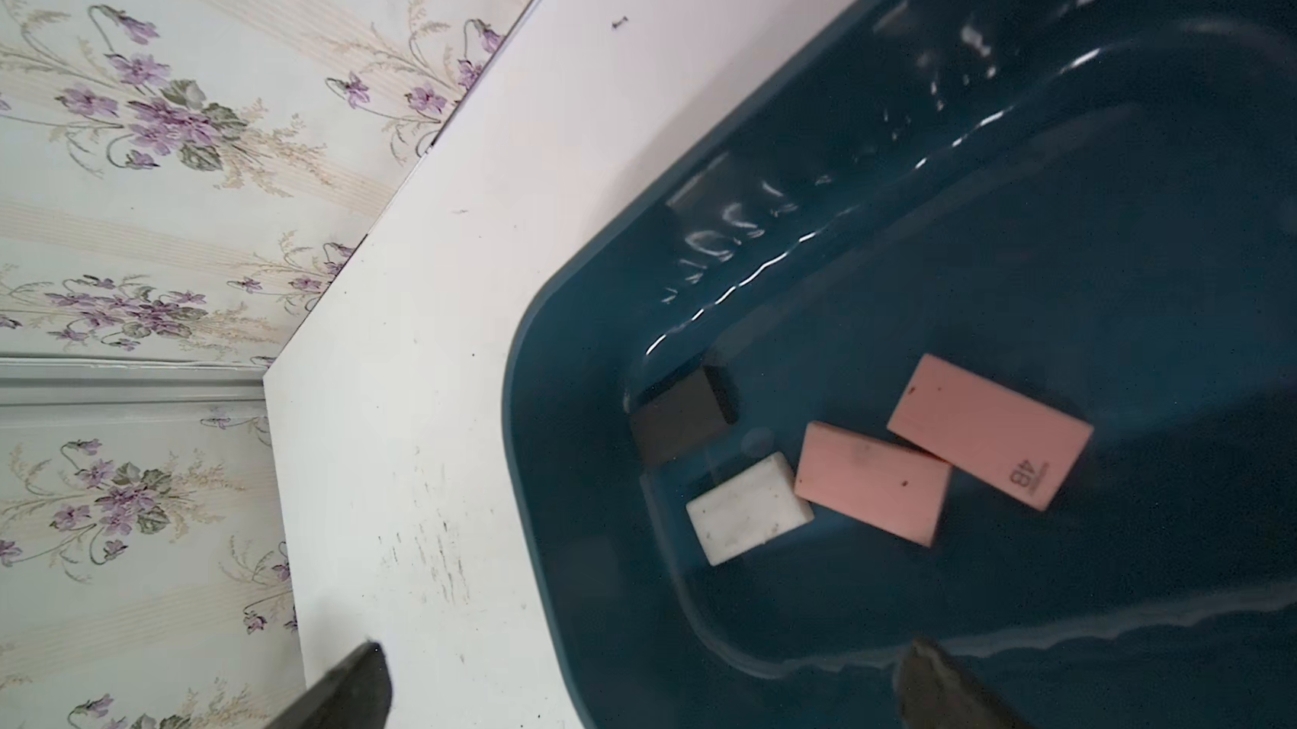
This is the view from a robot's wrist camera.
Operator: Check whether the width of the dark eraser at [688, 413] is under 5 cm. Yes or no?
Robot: yes
